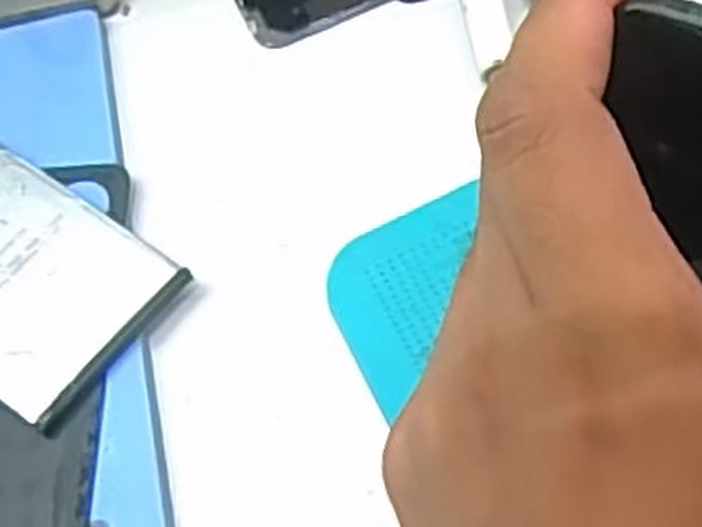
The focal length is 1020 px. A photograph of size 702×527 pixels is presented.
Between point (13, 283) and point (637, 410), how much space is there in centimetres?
25.2

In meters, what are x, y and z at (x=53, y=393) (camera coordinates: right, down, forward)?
(-0.088, 0.040, 0.334)

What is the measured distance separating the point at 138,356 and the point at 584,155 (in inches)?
8.53

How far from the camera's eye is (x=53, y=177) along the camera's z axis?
1.211ft

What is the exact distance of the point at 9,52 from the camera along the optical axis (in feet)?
1.31

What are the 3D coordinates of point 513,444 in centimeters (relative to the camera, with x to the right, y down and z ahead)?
(2.6, 2.9, 16.1)

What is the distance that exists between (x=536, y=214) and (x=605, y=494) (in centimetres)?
4.4

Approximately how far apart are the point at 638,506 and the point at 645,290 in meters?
0.03

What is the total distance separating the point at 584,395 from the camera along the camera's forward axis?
0.497 ft

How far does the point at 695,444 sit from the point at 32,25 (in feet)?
1.06

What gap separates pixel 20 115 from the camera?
0.39m

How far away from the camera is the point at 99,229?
0.36 metres

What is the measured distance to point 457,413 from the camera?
0.560 ft

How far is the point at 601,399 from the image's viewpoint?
0.15 metres

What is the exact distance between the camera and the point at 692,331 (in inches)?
5.88

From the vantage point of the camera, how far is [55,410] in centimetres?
33.2

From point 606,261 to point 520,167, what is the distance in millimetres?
20

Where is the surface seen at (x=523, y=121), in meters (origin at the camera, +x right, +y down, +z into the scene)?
(0.027, -0.022, 0.159)
